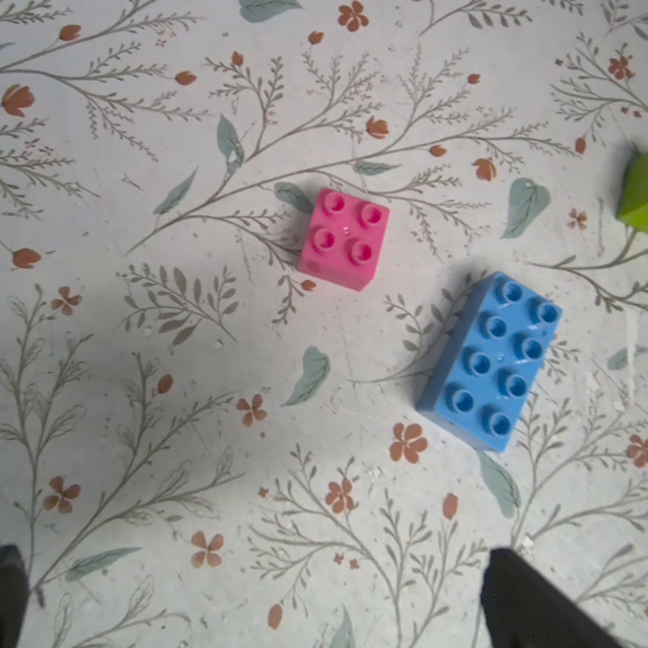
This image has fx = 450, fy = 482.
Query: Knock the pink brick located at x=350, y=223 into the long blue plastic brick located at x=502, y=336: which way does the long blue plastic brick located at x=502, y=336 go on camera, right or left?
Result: Right
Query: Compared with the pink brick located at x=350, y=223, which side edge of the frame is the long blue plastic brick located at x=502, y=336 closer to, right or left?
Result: Right
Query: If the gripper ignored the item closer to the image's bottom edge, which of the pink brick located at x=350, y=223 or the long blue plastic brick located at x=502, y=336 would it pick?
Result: The pink brick
